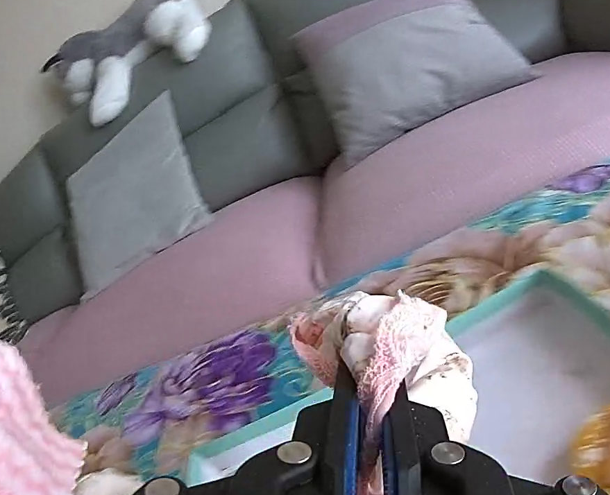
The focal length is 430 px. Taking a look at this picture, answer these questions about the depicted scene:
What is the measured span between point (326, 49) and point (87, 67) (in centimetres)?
80.1

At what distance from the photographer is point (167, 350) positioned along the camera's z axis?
0.536 meters

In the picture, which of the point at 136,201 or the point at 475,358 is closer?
the point at 475,358

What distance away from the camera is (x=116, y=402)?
1.561ft

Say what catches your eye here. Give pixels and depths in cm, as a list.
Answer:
- teal-rimmed tray (599,369): 20.1 cm

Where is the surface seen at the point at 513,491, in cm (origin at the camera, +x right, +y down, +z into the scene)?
(3.4, 4.2, 5.8)

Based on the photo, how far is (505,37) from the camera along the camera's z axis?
0.850 metres

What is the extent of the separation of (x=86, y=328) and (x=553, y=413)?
840 millimetres

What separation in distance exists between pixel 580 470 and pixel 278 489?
0.168m

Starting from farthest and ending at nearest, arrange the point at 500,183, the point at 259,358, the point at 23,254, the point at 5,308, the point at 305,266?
the point at 23,254 > the point at 5,308 > the point at 305,266 > the point at 500,183 > the point at 259,358

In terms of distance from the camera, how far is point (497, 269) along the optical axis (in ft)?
1.099

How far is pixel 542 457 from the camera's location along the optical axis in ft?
0.597

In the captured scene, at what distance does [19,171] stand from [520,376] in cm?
157.4

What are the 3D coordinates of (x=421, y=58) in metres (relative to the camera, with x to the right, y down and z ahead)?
(0.214, -0.365, 0.741)

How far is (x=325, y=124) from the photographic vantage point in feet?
3.227

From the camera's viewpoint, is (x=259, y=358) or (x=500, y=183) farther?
(x=500, y=183)

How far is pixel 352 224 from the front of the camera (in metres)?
0.583

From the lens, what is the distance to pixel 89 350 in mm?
684
